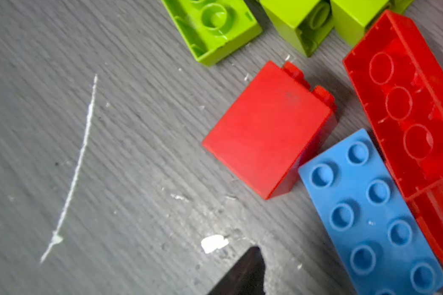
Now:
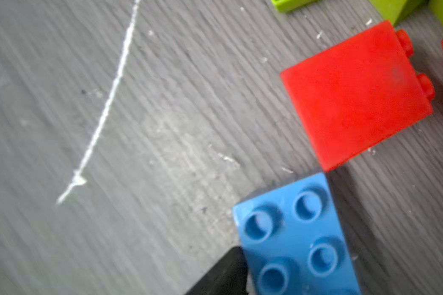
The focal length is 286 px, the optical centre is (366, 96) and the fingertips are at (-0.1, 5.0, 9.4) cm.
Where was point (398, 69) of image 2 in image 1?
[296, 95]
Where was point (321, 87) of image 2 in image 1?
[238, 124]
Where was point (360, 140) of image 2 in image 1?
[282, 161]
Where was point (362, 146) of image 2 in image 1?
[285, 166]
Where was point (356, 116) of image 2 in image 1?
[272, 142]
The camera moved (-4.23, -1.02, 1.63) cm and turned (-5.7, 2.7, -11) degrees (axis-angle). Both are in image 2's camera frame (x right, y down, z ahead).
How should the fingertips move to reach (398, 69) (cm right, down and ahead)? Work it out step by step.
In image 1: (296, 95)
Lens distortion: small
Corrected for the turn = (296, 95) rotated by (5.7, -2.7, 11) degrees = (285, 51)
Parallax in x = 285 - 398 = -113 px
Pixels from centre = 285 - 366 = -81 px
Depth = (focal length * move right - pixels from centre * move ahead) / parallax = (286 * (-4.23) - (-81) * 1.63) / (-113) = (-1209.78 - (-132.03)) / (-113) = -1077.75 / (-113) = 9.5 cm
Right of the camera = (x - centre x) * depth / focal length = (398 - 366) * 9.5 / 286 = 1.1 cm
Down from the camera = (y - centre y) * depth / focal length = (69 - 96) * 9.5 / 286 = -0.9 cm
From the fingertips = (right, down, depth) - fingertips = (1.1, -0.9, 9.5) - (-0.1, 5.0, 9.4) = (1.2, -5.9, 0.1) cm
Would the fingertips close on that exact spot? no
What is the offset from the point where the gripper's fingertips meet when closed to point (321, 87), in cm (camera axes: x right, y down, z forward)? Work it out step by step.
In image 1: (238, 124)
Lens distortion: small
Corrected for the turn = (238, 124) rotated by (5.7, -2.7, 11) degrees = (221, 69)
Parallax in x = 221 - 321 = -100 px
Pixels from centre = 221 - 366 = -145 px
Depth = (focal length * move right - pixels from centre * move ahead) / parallax = (286 * (-4.23) - (-145) * 1.63) / (-100) = (-1209.78 - (-236.35)) / (-100) = -973.43 / (-100) = 9.7 cm
Right of the camera = (x - centre x) * depth / focal length = (321 - 366) * 9.7 / 286 = -1.5 cm
Down from the camera = (y - centre y) * depth / focal length = (87 - 96) * 9.7 / 286 = -0.3 cm
From the fingertips = (right, down, depth) - fingertips = (-1.5, -0.3, 9.7) - (-0.1, 5.0, 9.4) = (-1.4, -5.3, 0.3) cm
Would the fingertips close on that exact spot? no
